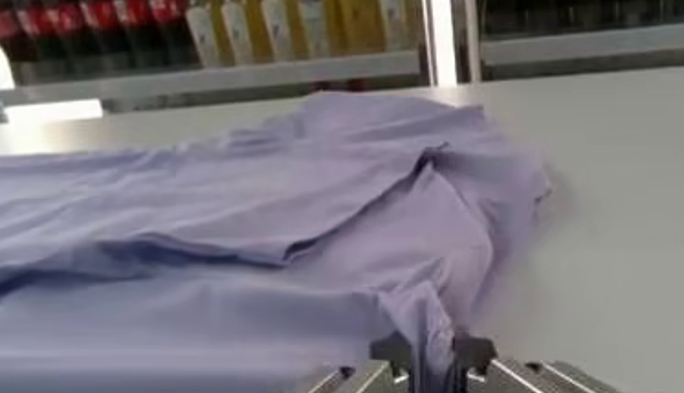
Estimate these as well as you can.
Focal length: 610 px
How far away does point (270, 43) sit from the point where this was shot, in centimeters? Answer in JSON.
Answer: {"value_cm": 115.8}
How far away does point (483, 333) sit from the point where this was shot, in centimeters? Answer in JSON.
Answer: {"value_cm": 25.2}
How far away does point (327, 70) sit from the point where this was shot, in centimeters? Answer in JSON.
Answer: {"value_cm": 111.1}
How far away does point (116, 197) sit from the point where this was shot, in centimeters? Answer in JSON.
Answer: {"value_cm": 43.2}
How far away does point (101, 368) sit from the point where this was shot, in centimeters? Answer in JSON.
Answer: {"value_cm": 26.5}
